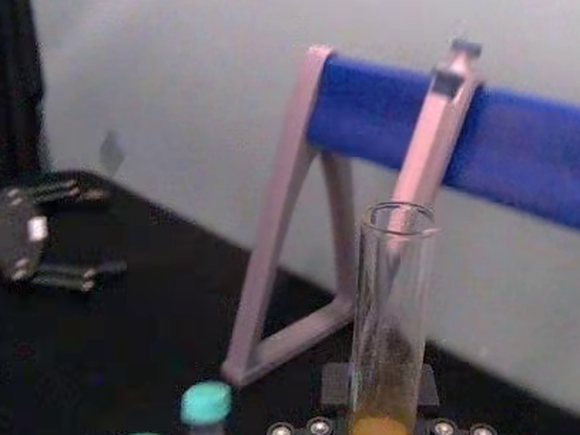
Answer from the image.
Question: Looking at this photo, what's the depth of the point at (337, 171)?
Answer: about 476 mm

Question: I want to know how far the point at (475, 407) is from the camera.
Answer: about 460 mm

Question: What is the depth value of the point at (181, 414)?
Answer: about 443 mm

Question: Work out how far the point at (191, 261) is from the point at (337, 171).
Answer: about 265 mm

Question: From where this photo was taken, how far away is the point at (130, 233)?
Answer: about 731 mm

Question: Please tell me the depth of the point at (191, 261) as seen from the camera.
Answer: about 672 mm

Question: From where the camera stands, is the point at (499, 16) or the point at (348, 22) closer?
Answer: the point at (499, 16)

Question: What's the straight distance from the point at (348, 22) over to the point at (130, 233)?
Answer: about 386 mm

